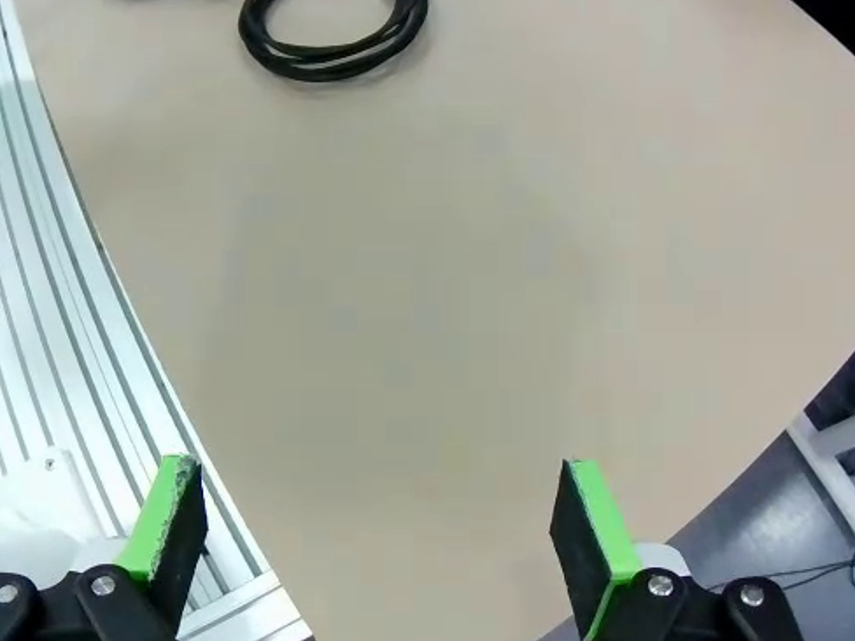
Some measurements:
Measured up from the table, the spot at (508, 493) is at 0.0 centimeters.
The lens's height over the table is 33.9 centimeters.
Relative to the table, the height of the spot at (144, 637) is 25.1 centimeters.
